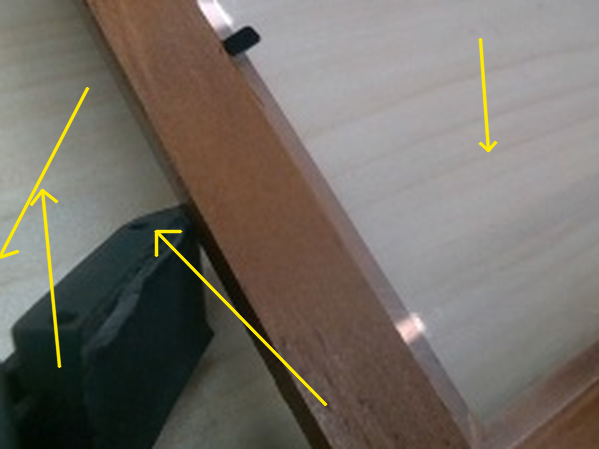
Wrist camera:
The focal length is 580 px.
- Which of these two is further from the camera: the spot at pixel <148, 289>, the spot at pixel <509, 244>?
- The spot at pixel <509, 244>.
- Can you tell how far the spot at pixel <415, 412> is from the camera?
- 2.9 inches.
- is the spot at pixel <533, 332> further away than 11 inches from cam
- No.
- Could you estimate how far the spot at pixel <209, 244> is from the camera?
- 3.2 inches.
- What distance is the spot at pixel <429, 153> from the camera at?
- 6.0 inches.
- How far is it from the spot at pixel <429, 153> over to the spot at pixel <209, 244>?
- 3.4 inches.
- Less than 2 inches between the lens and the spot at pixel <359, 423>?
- No.
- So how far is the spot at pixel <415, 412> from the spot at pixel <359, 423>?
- 0.3 inches.
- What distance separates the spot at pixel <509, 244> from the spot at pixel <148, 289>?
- 4.1 inches.
